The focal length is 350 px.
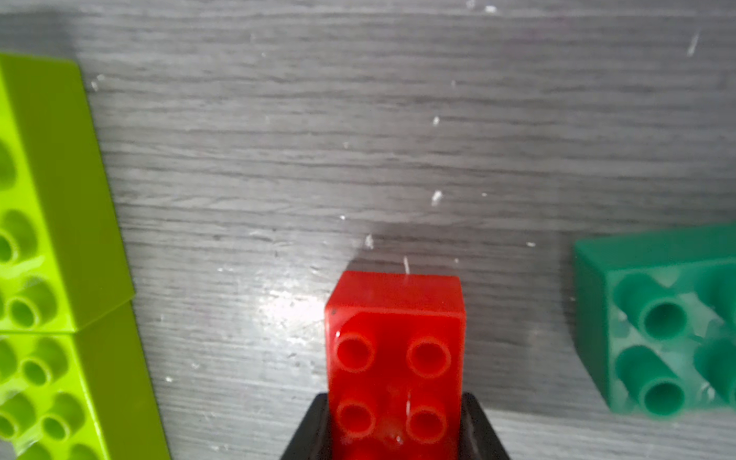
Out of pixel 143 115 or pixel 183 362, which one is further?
pixel 183 362

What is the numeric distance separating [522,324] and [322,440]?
56 mm

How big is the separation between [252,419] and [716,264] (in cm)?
13.0

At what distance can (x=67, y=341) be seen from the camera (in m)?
0.103

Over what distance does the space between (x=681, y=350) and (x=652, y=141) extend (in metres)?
0.042

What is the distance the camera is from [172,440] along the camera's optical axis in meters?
0.133

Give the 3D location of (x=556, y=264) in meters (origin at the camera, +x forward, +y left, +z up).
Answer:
(0.087, -0.048, -0.008)

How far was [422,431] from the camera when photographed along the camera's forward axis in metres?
0.080

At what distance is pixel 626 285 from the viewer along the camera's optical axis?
0.219 feet

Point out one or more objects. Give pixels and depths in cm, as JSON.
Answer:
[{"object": "red brick", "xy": [397, 326], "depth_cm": 7.8}]

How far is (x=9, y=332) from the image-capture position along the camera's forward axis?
0.105 m

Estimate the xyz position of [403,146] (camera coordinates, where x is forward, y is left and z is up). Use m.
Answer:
(0.087, -0.009, 0.020)

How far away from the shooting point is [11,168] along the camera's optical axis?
0.296 feet

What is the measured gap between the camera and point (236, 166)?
0.323 ft

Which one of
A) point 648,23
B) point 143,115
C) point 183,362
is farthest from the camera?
point 183,362

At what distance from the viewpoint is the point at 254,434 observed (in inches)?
4.90

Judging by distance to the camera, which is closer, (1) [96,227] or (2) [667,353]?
(2) [667,353]

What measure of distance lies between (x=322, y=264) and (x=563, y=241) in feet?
0.210
